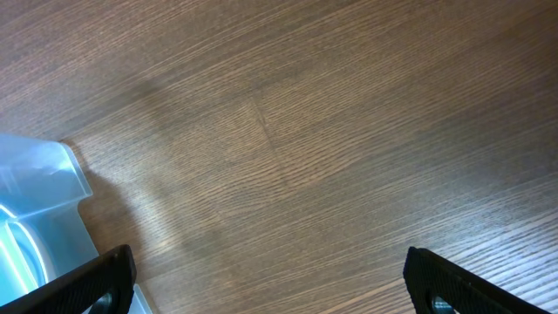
From the lens, the surface at (244, 227) is about 28.2 centimetres away.
The camera's distance to the surface at (267, 251) comes out to 28.1 centimetres.
The distance between the lens and the surface at (218, 174) is 28.3 centimetres.
